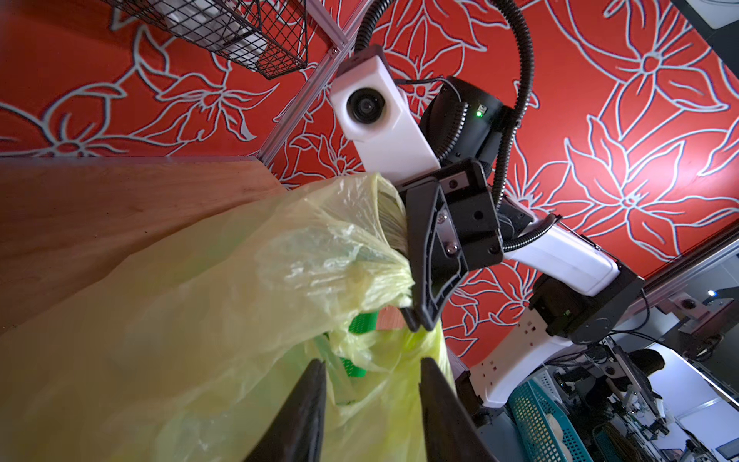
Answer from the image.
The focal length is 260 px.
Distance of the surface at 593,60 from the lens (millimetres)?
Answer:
It's roughly 586 mm from the lens.
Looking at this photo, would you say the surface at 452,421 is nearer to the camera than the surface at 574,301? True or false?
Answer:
true
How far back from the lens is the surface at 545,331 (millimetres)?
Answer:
395 mm or so.
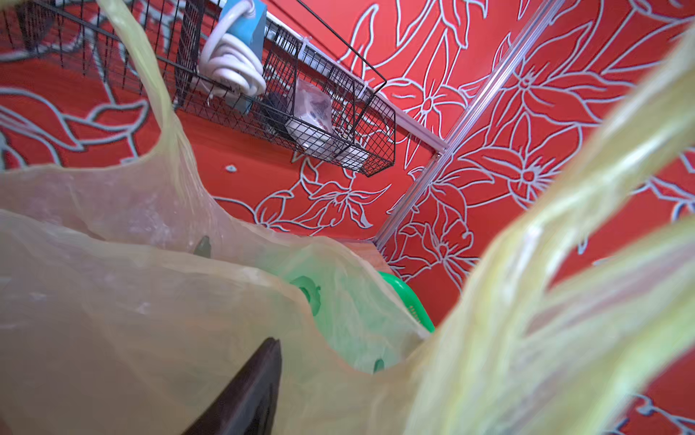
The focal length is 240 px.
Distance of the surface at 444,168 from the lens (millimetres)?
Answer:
It's roughly 783 mm from the lens.
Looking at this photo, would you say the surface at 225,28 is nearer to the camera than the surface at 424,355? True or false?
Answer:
false
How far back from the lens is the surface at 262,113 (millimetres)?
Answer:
363 mm or so.
